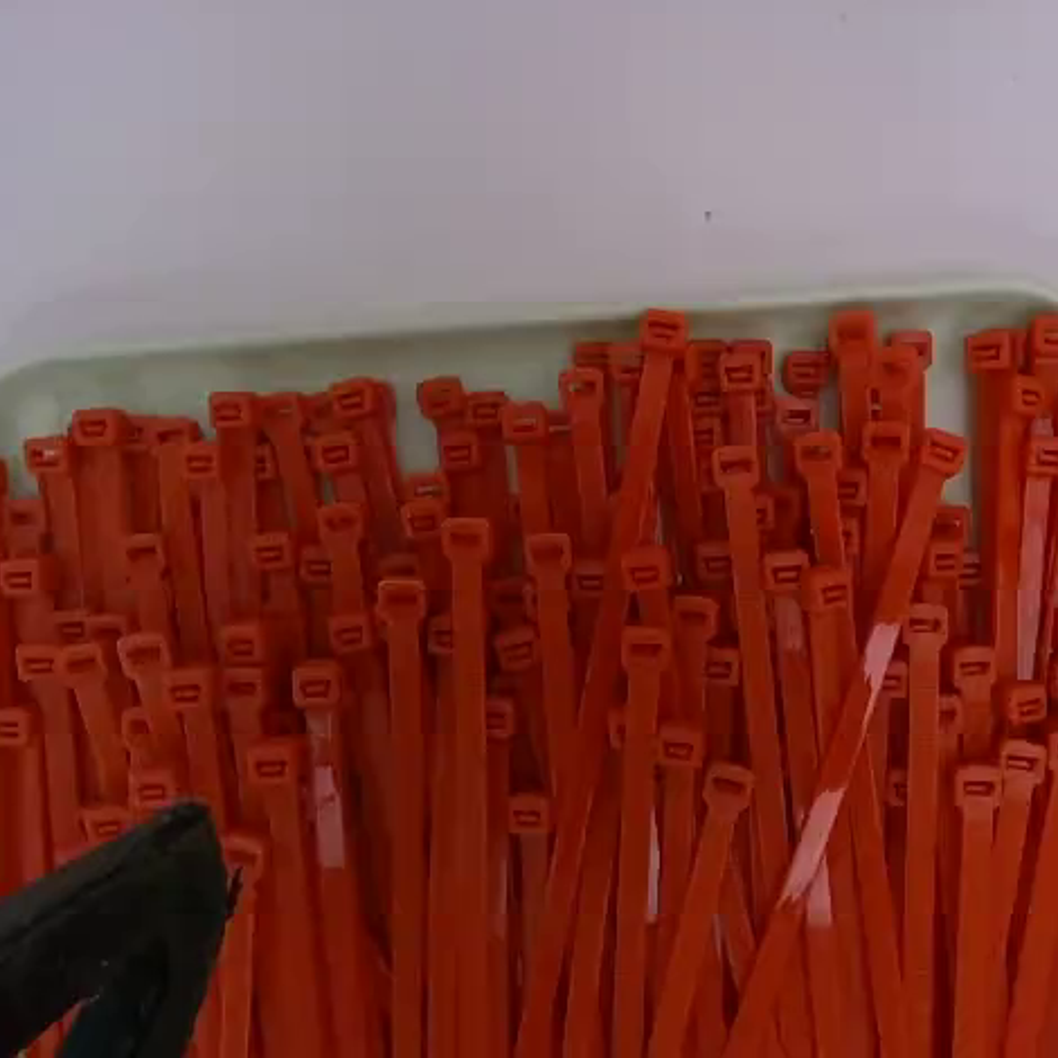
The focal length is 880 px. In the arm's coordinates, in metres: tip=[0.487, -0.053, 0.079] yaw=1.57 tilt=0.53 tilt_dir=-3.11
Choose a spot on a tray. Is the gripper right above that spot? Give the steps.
Tray: at (183, 381)
Going straight down, the gripper lands at: (661, 732)
Error right in the picture ≈ -0.104 m
Error up in the picture ≈ 0.074 m
Picture right, in the arm's axes = (cos(yaw), sin(yaw)) = (cos(1.57), sin(1.57)) = (0.001, 1.000)
Picture up, in the arm's axes = (-sin(yaw), cos(yaw)) = (-1.000, 0.001)
Move = error right · picture right + error up · picture up = -0.104 · (0.001, 1.000) + 0.074 · (-1.000, 0.001) = (-0.074, -0.104) m
Target = tip + move = (0.487, -0.053) + (-0.074, -0.104) = (0.413, -0.157) m
Distance to move = √((-0.074)² + (-0.104)²) = 0.128 m
Lined up (within 0.02 m)? 0.128 ≥ 0.02, so no
